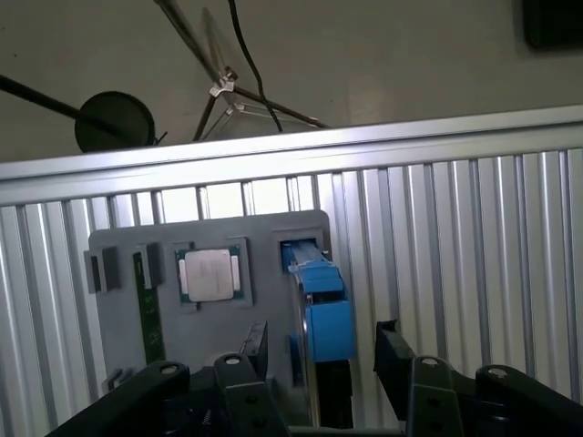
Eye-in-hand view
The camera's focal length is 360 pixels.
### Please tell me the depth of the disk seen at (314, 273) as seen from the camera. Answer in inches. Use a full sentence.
The range from the camera to the disk seen at (314, 273) is 6.7in.

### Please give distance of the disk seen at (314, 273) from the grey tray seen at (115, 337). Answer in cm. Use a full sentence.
The segment joining the disk seen at (314, 273) and the grey tray seen at (115, 337) has a length of 23.1cm.

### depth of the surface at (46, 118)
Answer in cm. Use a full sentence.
The range from the camera to the surface at (46, 118) is 111.6cm.

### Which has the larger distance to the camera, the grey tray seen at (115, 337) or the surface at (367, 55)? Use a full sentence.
Comparing how far the grey tray seen at (115, 337) and the surface at (367, 55) are from the camera, the farther is the surface at (367, 55).

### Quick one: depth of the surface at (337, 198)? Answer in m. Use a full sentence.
Relative to the camera, the surface at (337, 198) sits at a depth of 0.312m.

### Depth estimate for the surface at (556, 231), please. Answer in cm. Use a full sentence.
The surface at (556, 231) sits 31.6cm from the camera.

